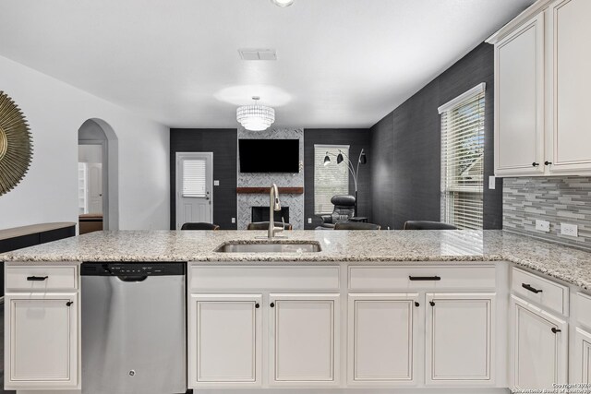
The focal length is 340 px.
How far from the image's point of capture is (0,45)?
10.7 ft

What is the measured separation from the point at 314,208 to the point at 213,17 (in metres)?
5.66

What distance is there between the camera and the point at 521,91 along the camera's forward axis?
2.01 metres

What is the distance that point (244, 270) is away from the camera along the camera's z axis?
5.94 feet

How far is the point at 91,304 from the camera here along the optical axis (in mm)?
1800

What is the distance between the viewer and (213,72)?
3922 mm

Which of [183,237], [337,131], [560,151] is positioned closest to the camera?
[560,151]

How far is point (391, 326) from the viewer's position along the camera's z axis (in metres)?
1.81

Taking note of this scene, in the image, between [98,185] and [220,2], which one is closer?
[220,2]

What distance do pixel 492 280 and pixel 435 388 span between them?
0.67m

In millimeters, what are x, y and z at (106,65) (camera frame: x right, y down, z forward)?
(-2043, -1429, 3717)

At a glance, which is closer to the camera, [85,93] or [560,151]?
[560,151]

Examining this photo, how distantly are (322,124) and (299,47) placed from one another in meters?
4.18

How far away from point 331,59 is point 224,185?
496 centimetres

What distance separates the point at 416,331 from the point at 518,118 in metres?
1.38

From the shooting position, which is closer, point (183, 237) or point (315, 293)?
point (315, 293)

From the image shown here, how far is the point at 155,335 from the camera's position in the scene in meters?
1.81

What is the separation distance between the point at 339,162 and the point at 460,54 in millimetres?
4142

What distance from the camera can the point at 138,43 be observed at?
313cm

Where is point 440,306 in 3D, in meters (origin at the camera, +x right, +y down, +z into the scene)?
(0.76, 0.58, 1.80)

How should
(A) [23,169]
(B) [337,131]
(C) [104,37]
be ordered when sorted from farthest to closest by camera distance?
1. (B) [337,131]
2. (A) [23,169]
3. (C) [104,37]

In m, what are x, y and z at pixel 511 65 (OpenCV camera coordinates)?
(1.32, -0.81, 2.11)

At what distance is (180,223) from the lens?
26.0ft
